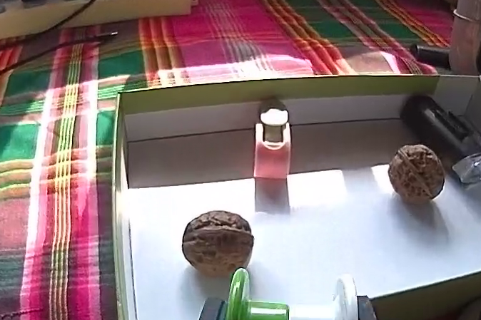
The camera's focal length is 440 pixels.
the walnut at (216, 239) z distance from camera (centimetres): 17.5
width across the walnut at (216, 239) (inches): 1.2
